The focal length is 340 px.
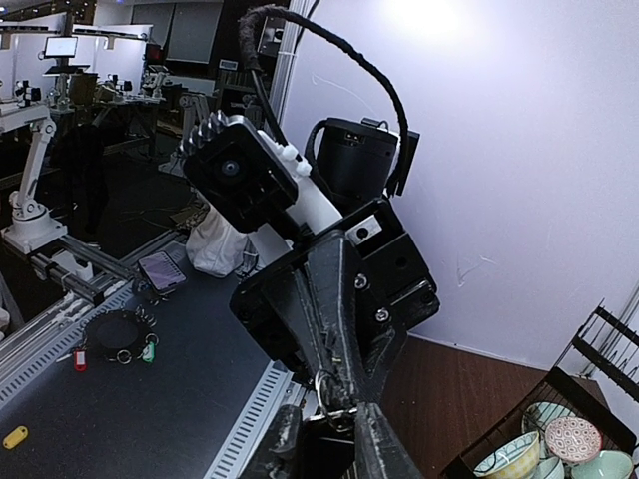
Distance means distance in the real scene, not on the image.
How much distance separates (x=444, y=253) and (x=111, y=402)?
720mm

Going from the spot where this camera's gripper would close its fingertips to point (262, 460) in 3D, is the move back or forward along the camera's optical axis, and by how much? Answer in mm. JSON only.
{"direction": "back", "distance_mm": 29}

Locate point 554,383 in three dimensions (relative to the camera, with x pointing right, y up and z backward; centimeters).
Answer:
(52.6, -33.5, -59.9)

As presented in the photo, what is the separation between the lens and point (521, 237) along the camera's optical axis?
67.6cm

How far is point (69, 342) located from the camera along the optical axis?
480 mm

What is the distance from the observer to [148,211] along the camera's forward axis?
2456mm

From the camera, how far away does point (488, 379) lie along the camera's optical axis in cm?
64.8

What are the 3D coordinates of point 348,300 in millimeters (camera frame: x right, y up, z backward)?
(10, -25, -132)

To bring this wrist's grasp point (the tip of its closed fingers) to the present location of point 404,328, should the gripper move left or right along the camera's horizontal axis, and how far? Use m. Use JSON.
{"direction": "right", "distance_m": 0.040}

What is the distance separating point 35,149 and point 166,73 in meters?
3.442

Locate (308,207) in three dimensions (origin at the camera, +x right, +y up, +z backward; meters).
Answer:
(-0.009, 0.017, -0.194)

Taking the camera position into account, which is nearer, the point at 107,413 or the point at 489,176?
the point at 107,413

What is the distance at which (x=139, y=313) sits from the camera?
596 mm

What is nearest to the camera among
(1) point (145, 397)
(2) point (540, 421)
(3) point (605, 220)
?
(1) point (145, 397)

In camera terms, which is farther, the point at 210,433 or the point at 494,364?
the point at 494,364

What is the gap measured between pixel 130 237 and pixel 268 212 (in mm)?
2275

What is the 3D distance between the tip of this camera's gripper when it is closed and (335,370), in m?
0.017

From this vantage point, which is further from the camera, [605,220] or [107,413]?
[605,220]

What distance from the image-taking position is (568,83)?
530mm

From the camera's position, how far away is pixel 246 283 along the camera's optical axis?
17.4cm

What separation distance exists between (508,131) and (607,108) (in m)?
0.258

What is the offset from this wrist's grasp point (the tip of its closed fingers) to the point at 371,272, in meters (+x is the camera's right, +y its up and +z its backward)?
(0.023, 0.037, -0.077)

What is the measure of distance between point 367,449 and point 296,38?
2.361 ft

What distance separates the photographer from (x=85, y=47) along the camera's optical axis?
2504 mm

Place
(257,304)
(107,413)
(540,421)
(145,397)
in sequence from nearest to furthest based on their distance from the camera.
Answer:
(257,304) < (107,413) < (145,397) < (540,421)

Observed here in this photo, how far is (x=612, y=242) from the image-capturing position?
0.615 metres

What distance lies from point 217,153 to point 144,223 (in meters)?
2.488
